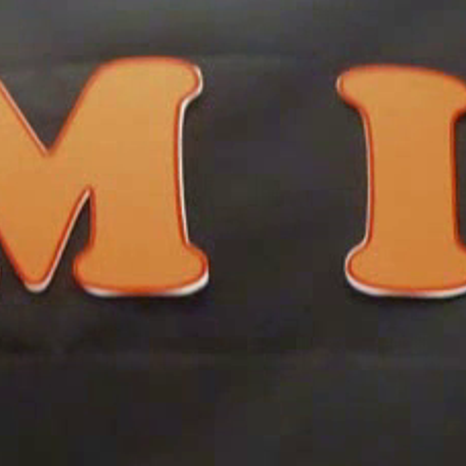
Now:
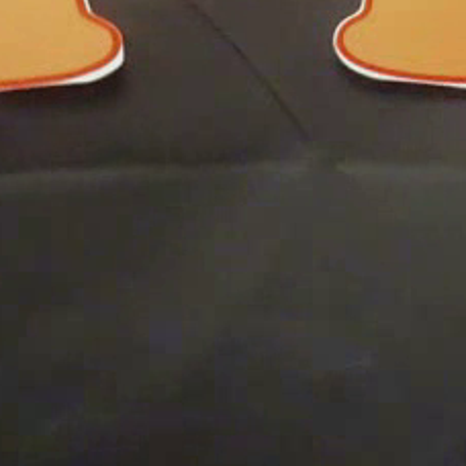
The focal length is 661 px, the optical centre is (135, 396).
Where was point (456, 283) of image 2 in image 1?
[430, 439]
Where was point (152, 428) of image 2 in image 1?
out of view
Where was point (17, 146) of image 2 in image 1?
[135, 336]
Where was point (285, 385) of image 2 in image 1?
out of view
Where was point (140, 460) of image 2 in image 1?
out of view
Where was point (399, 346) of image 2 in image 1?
out of view
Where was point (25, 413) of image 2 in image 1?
out of view
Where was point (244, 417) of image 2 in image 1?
out of view
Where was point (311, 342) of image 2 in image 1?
out of view
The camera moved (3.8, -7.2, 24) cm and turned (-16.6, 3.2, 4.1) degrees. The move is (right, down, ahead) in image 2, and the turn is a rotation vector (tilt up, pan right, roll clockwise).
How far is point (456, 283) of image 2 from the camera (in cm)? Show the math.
Match in image 1: (430, 439)
Lens distortion: too large to triangulate
Depth ≈ 52.0 cm
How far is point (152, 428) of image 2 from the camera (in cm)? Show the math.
Match in image 1: out of view, so can't triangulate
Depth ≈ 60.0 cm
